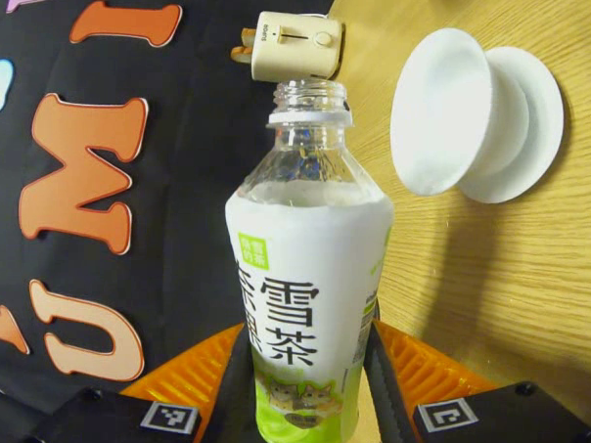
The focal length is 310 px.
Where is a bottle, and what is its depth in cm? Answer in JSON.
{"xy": [309, 212], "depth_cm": 8.5}
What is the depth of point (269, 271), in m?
0.09
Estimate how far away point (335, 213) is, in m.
0.09
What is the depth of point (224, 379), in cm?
9.0
